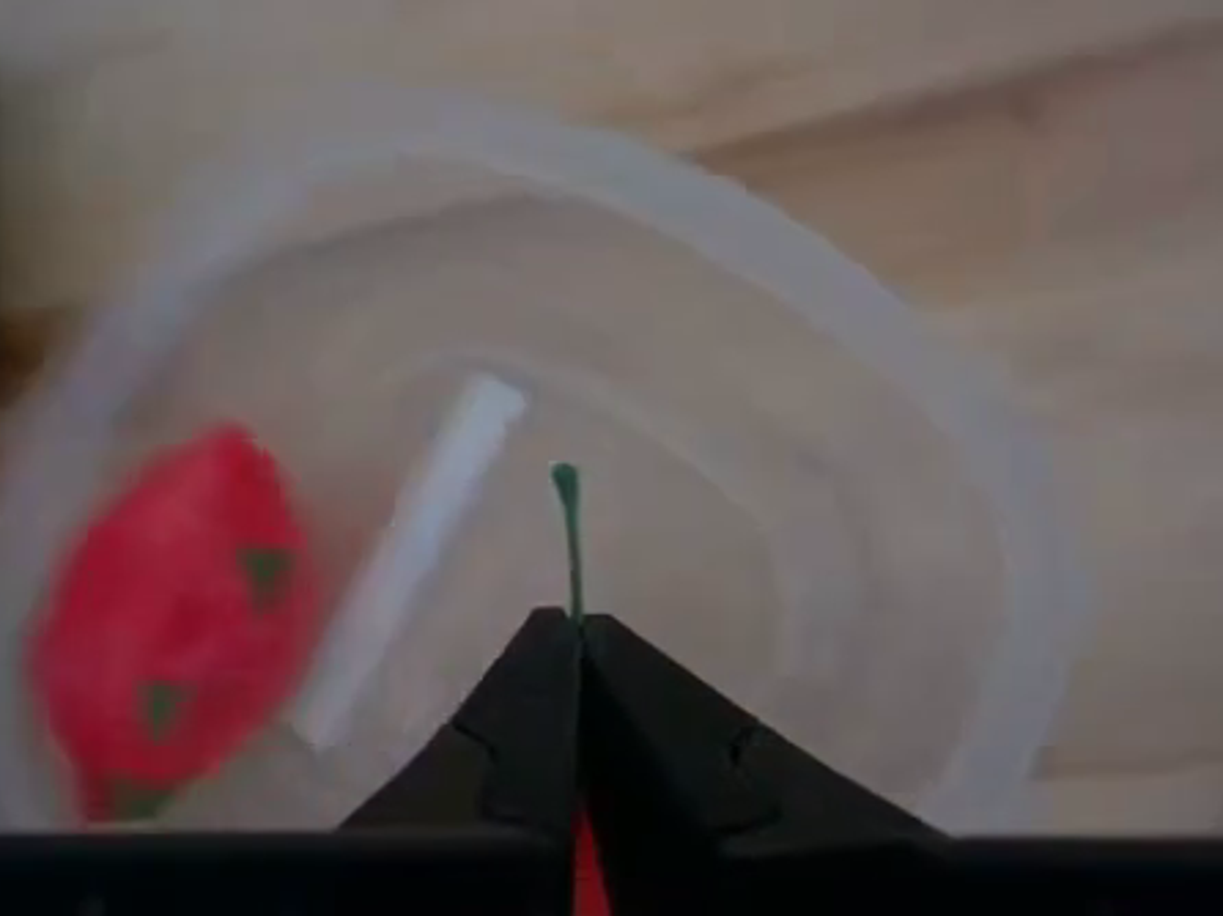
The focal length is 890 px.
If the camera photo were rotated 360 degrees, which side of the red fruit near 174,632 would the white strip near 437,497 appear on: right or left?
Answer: right
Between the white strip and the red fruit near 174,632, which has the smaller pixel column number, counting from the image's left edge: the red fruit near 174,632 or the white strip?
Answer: the red fruit
